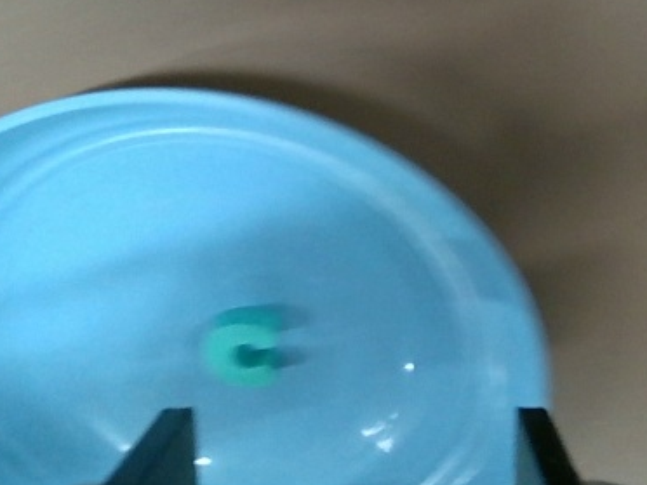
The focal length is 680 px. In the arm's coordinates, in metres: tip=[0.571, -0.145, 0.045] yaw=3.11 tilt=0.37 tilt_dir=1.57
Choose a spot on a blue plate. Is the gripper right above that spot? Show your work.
Blue plate: pixel (30, 225)
Spot straight below the gripper: (361, 319)
Offset right in the image ≈ -0.090 m
Offset up in the image ≈ 0.037 m
Image right, in the arm's axes = (cos(yaw), sin(yaw)) = (cos(3.11), sin(3.11)) = (-1.000, 0.032)
Image up, in the arm's axes = (-sin(yaw), cos(yaw)) = (-0.032, -1.000)
Move = offset right · image right + offset up · image up = -0.090 · (-1.000, 0.032) + 0.037 · (-0.032, -1.000) = (0.089, -0.040) m
New position = tip + move = (0.571, -0.145) + (0.089, -0.040) = (0.660, -0.185) m
Length of the move = √(0.089² + (-0.040)²) = 0.098 m
Lined up (within 0.02 m)? 0.098 ≥ 0.02, so no
